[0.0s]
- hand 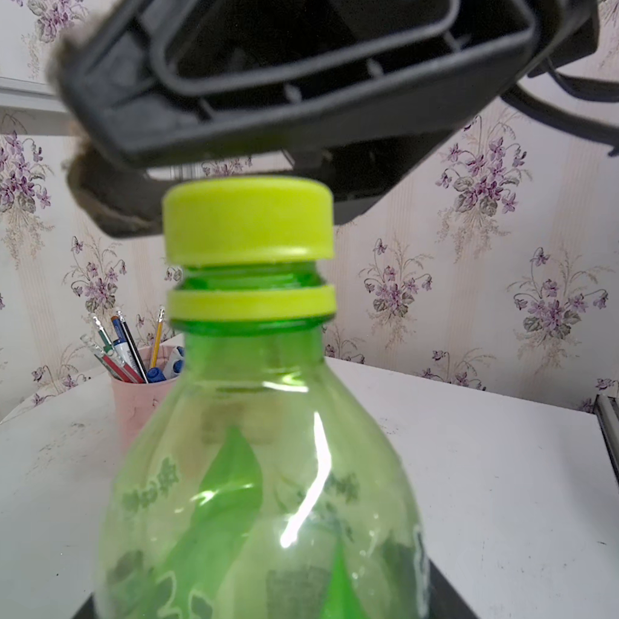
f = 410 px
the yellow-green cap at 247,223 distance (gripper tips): 2.9 inches
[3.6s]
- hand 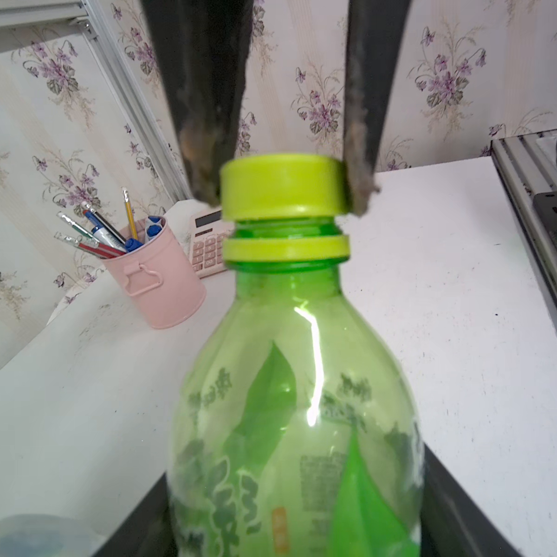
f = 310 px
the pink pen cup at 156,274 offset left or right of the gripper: left 7.3 inches
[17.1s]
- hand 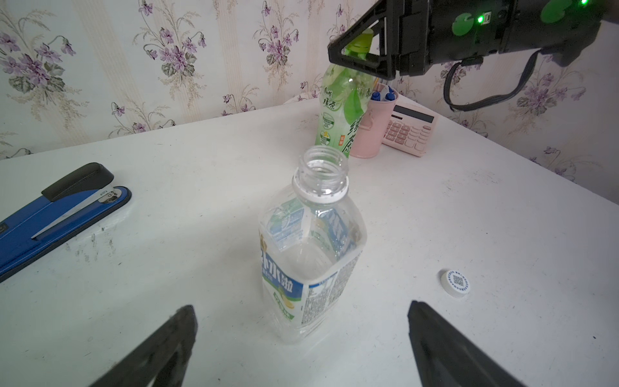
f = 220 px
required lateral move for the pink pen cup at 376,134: right
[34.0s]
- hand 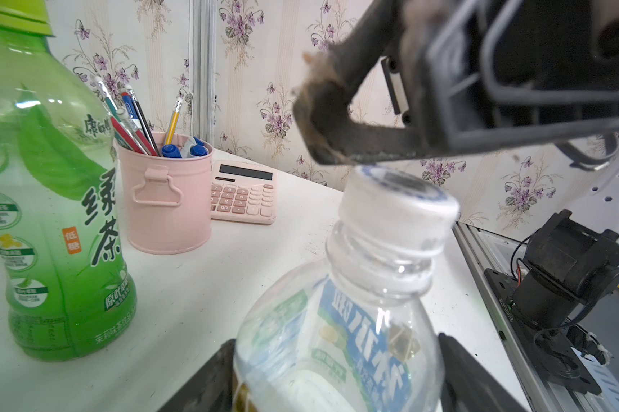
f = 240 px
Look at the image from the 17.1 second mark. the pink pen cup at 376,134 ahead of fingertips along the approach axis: 14.2 inches
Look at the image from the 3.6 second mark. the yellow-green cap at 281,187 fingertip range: 2.9 inches
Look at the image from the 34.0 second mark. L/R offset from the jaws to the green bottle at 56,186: left 6.2 inches
